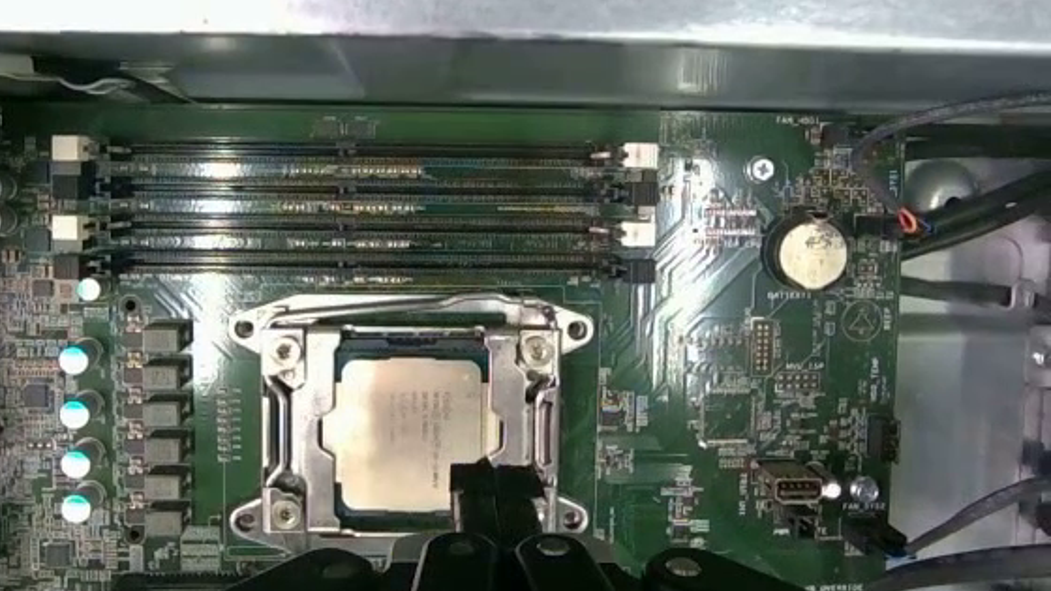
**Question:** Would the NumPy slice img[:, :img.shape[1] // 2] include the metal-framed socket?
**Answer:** yes

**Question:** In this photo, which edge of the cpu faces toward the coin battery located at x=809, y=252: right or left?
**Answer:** right

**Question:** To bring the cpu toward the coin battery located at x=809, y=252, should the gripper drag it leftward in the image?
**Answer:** no

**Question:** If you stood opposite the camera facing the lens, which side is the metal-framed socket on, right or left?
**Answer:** right

